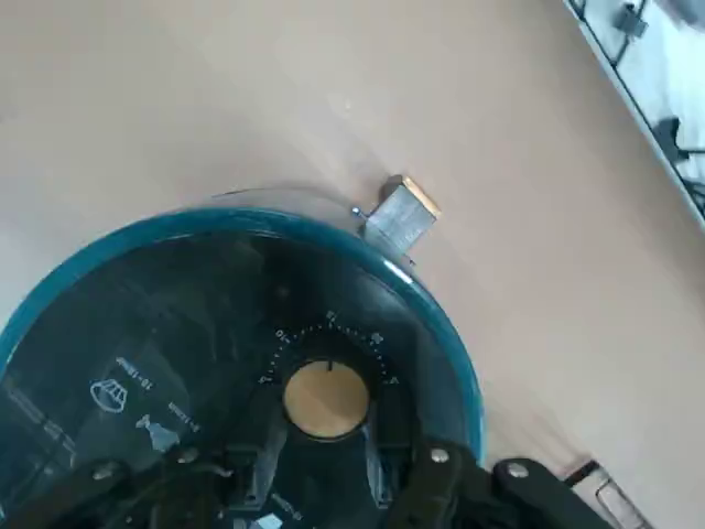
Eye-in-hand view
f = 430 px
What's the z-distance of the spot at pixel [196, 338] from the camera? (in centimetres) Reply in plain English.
That's 17 cm.
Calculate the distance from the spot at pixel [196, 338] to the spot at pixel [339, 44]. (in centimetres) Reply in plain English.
33 cm
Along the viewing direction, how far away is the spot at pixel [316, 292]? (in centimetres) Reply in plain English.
Its depth is about 17 cm.
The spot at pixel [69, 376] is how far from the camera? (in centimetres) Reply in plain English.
Around 17 cm.
